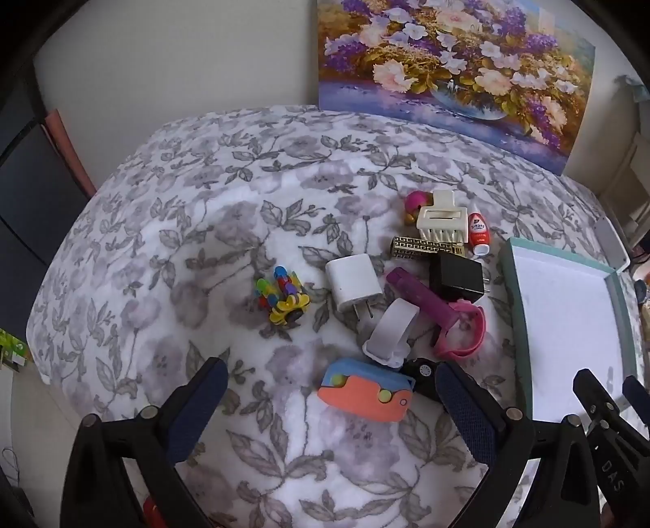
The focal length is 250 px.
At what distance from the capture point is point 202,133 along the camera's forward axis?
0.430 m

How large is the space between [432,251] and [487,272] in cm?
8.0

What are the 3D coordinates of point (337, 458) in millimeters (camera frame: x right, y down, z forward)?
(7, 140, 167)

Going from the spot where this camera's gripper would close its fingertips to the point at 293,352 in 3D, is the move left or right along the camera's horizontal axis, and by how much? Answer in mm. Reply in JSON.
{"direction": "left", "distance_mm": 31}

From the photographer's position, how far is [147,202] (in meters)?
0.325

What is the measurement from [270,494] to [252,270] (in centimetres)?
21.8

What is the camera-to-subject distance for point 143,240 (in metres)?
0.283

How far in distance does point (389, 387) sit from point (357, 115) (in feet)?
1.604

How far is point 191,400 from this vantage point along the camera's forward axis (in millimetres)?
73

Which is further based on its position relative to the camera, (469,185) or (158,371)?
(469,185)

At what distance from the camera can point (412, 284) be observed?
22.3 cm

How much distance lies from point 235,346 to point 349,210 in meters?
0.199

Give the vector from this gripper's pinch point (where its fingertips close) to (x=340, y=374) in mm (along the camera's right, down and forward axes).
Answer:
(9, 33, 50)

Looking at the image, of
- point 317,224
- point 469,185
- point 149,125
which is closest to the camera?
point 317,224

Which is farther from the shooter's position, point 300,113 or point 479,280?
point 300,113

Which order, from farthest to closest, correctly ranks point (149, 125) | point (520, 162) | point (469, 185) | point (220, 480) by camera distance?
1. point (149, 125)
2. point (520, 162)
3. point (469, 185)
4. point (220, 480)

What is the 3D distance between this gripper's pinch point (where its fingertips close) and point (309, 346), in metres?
0.088

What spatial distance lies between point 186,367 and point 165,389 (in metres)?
0.035

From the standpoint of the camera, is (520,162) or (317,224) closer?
(317,224)

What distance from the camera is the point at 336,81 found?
1.247 ft

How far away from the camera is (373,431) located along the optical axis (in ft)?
0.582

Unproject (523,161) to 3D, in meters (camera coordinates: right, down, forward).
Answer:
(0.415, -0.265, 0.365)

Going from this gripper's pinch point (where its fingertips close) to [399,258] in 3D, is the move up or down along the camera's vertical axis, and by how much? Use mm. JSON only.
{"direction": "up", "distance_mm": 64}

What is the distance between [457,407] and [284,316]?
15.5cm

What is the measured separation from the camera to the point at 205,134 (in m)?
0.422

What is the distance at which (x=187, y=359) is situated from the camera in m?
0.208

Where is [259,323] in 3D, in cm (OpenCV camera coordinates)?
(-6.5, 3.6, 22.5)
